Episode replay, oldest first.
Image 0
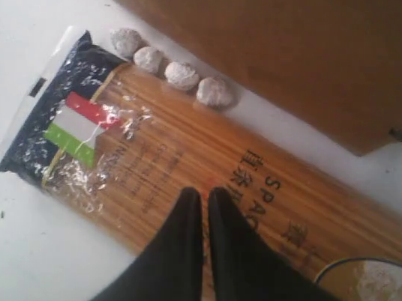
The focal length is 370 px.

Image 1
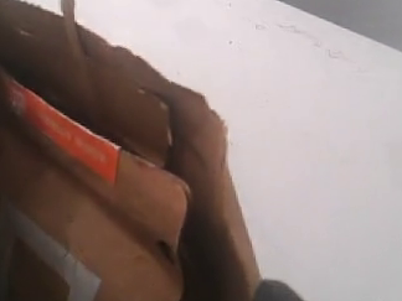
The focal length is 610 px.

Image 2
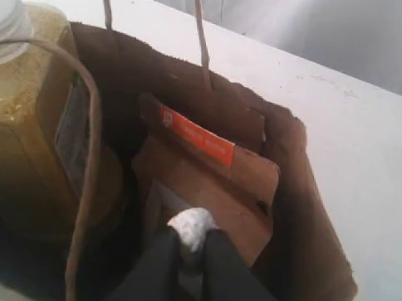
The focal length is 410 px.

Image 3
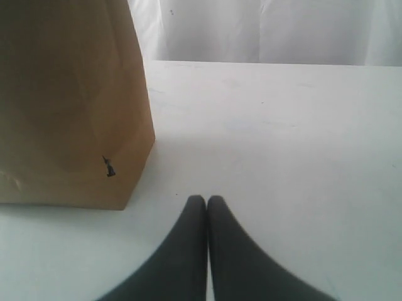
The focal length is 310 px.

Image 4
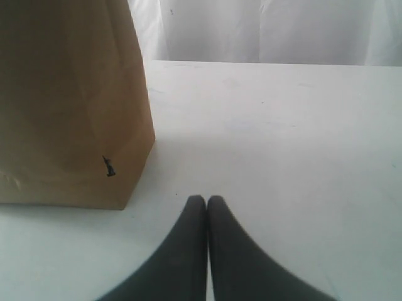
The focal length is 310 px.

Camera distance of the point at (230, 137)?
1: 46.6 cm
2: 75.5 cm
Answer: 1: 46.6 cm
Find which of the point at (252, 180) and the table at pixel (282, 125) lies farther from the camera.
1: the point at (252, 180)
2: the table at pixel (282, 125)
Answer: 2: the table at pixel (282, 125)
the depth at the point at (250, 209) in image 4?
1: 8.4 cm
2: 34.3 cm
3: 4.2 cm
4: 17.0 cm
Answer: 2: 34.3 cm
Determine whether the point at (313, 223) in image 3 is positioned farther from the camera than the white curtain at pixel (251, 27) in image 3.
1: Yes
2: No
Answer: 2: No
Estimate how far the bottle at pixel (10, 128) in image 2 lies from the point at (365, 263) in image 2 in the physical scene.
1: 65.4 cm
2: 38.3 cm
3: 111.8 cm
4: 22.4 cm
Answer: 2: 38.3 cm
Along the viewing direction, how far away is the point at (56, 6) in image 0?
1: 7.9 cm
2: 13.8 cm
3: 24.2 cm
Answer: 3: 24.2 cm
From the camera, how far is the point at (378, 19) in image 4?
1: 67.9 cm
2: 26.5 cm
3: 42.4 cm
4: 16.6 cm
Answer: 1: 67.9 cm
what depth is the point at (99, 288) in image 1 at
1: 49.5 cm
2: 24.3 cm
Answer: 2: 24.3 cm
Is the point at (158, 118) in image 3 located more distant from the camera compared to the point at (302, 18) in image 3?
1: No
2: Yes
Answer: 1: No
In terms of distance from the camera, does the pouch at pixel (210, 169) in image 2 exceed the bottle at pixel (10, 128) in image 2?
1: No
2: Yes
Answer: 2: Yes
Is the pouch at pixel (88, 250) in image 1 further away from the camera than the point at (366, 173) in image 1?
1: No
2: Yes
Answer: 1: No
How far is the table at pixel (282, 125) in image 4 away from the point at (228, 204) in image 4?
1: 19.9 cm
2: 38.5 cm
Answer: 1: 19.9 cm
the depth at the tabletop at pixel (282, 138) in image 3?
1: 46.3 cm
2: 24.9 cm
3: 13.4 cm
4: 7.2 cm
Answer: 1: 46.3 cm
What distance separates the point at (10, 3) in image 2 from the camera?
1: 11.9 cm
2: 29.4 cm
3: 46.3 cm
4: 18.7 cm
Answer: 4: 18.7 cm
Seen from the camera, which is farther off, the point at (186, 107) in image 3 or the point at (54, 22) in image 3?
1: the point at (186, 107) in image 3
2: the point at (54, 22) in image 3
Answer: 1: the point at (186, 107) in image 3
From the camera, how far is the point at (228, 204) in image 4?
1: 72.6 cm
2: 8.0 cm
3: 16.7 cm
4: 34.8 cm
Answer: 4: 34.8 cm
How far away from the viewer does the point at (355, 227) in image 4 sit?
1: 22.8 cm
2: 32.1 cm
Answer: 2: 32.1 cm
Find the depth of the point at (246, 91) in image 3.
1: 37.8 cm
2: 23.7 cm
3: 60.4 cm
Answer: 3: 60.4 cm
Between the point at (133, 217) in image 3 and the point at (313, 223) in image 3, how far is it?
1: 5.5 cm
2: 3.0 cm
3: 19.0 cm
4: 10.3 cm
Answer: 3: 19.0 cm
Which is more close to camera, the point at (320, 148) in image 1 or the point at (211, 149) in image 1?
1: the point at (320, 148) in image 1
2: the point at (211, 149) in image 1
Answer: 2: the point at (211, 149) in image 1
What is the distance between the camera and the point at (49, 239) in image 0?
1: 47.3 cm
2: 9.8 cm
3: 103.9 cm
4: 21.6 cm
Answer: 4: 21.6 cm
